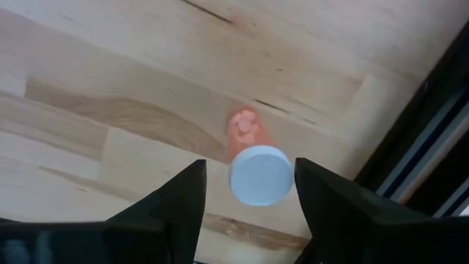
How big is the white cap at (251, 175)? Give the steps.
Real size ≈ 2.5 cm
Opposite edges: (229, 175), (292, 175)
Size in the image = 292 - 229 = 63 px
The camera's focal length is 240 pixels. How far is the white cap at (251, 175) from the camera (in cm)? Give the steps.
Distance from the camera = focal length · real size / size in the image = 240 · 2.5 / 63 = 9.5 cm
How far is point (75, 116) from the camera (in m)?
0.149
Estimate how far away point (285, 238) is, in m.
0.195
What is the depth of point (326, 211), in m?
0.080
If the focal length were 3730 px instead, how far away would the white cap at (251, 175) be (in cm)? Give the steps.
Distance from the camera = focal length · real size / size in the image = 3730 · 2.5 / 63 = 148.0 cm
